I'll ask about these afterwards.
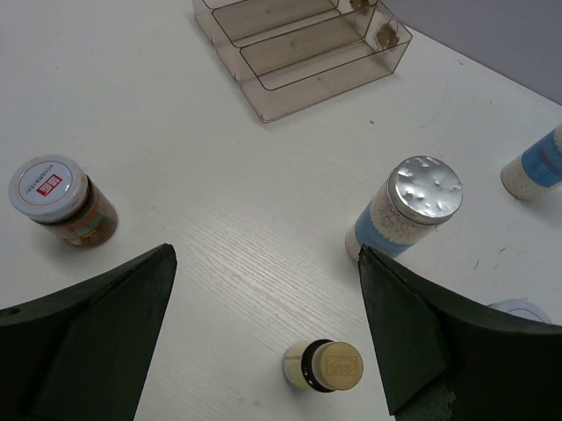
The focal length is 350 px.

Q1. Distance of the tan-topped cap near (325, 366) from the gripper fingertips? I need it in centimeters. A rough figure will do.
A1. 10

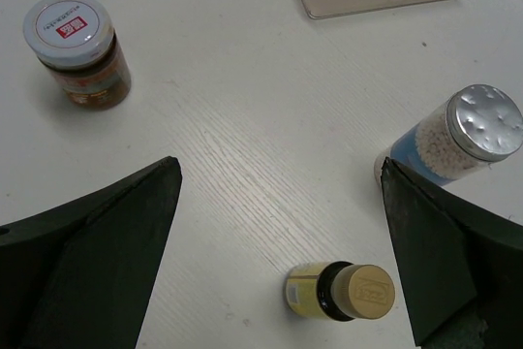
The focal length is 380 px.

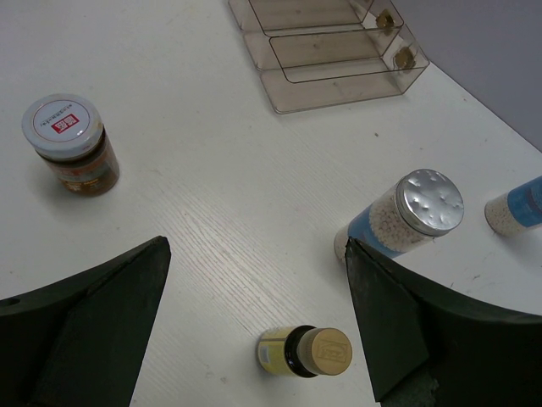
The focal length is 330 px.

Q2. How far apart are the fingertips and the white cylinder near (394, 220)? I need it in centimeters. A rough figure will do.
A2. 18

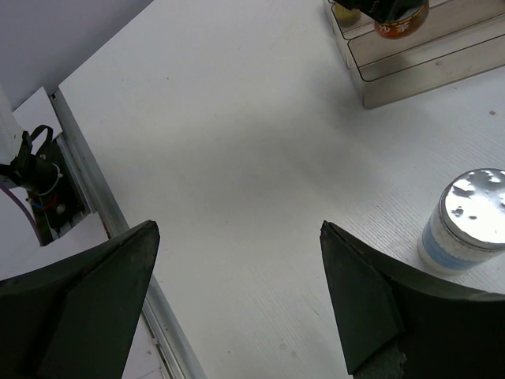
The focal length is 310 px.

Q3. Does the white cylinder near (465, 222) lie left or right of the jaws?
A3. right

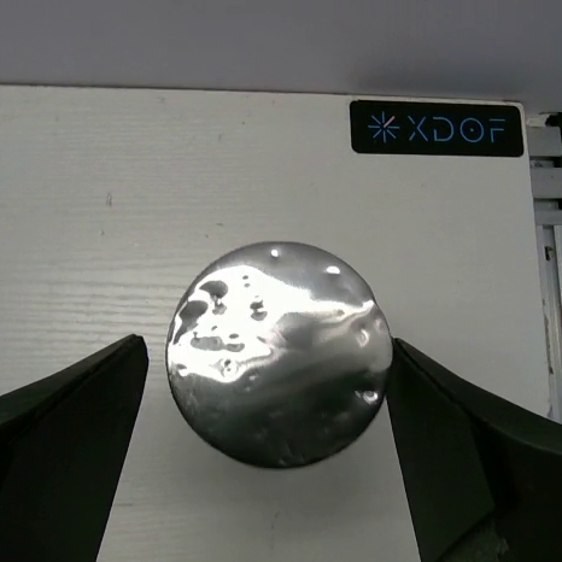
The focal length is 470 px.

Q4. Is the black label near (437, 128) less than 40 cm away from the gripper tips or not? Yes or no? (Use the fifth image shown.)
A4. yes

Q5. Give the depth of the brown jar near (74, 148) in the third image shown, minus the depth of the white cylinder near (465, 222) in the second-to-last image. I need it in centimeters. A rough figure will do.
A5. 7

